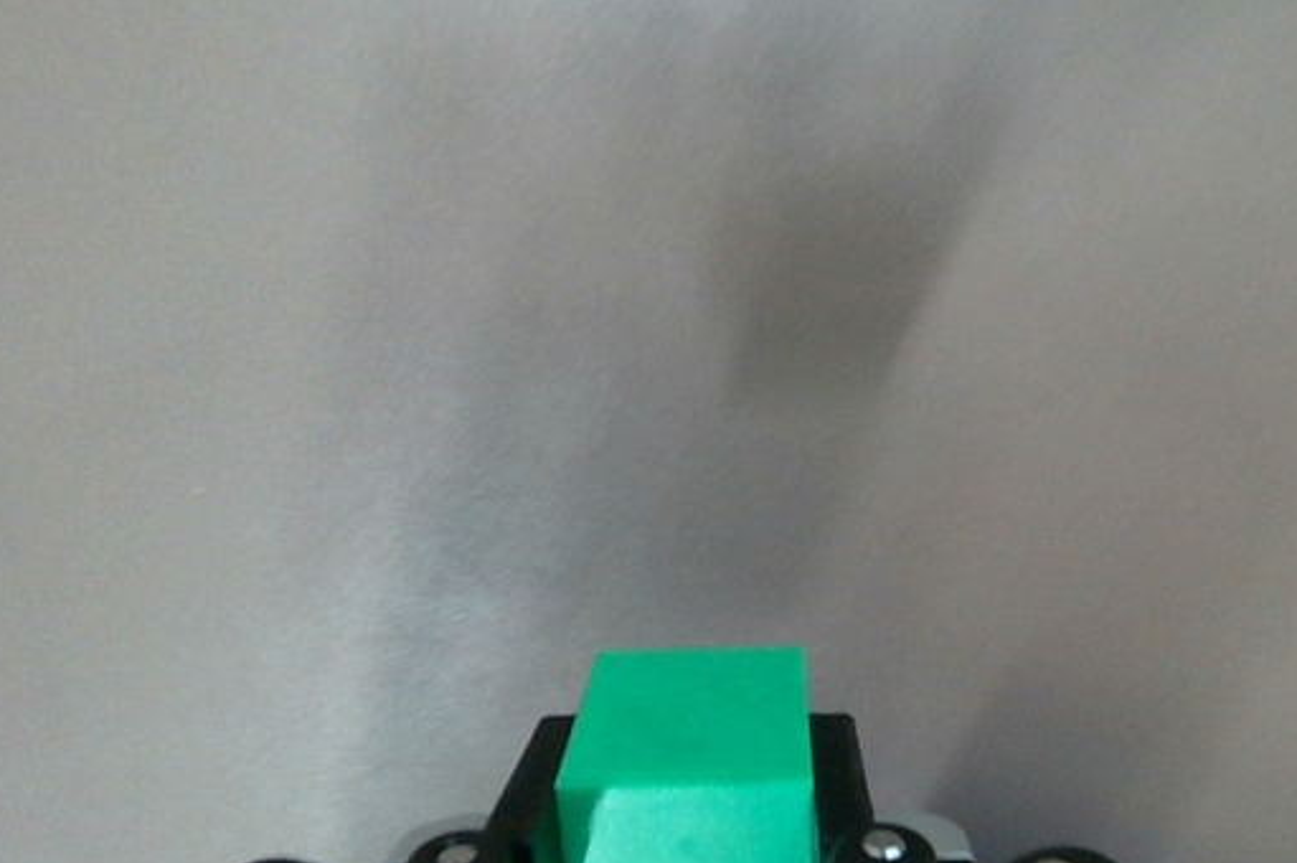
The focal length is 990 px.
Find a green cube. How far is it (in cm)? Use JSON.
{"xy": [691, 861], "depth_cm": 13.1}
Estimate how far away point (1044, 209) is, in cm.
22.8
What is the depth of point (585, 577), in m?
0.252
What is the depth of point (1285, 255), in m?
0.237
